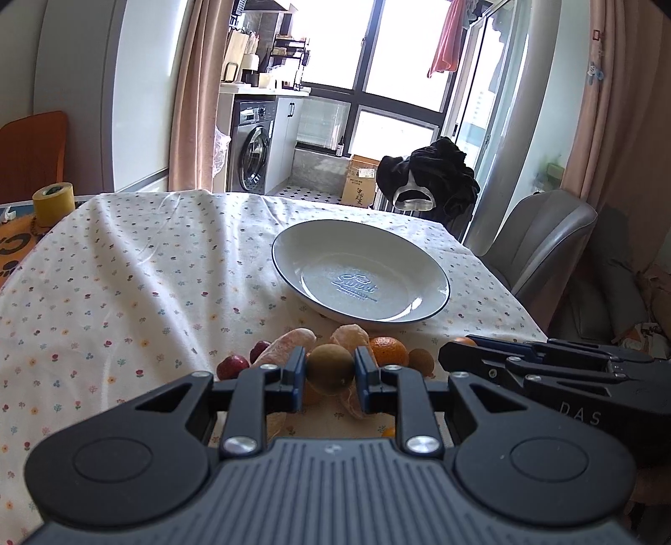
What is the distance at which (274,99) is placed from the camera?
1840mm

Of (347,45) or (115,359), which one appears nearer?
(115,359)

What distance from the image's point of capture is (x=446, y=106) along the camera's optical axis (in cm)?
230.8

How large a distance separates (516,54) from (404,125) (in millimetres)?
1562

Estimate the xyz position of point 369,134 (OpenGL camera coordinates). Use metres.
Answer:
(0.353, 1.345, -2.672)

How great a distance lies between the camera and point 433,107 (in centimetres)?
236.3

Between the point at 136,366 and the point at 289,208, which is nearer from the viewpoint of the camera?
the point at 136,366

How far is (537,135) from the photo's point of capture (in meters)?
1.009

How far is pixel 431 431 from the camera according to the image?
63mm

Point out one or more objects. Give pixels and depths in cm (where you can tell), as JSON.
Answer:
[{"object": "small brown fruit", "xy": [421, 360], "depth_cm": 26.4}, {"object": "small brown kiwi", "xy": [329, 368], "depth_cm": 13.0}, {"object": "grey chair", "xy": [541, 239]}]

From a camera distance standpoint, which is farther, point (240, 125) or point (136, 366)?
point (240, 125)

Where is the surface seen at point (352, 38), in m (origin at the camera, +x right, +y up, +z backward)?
(0.186, 2.159, -2.178)

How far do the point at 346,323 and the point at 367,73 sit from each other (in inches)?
108.51

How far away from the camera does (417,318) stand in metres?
0.296

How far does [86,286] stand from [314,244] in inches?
11.12

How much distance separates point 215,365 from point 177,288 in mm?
112

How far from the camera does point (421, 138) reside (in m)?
2.596

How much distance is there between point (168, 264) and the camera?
0.329 metres
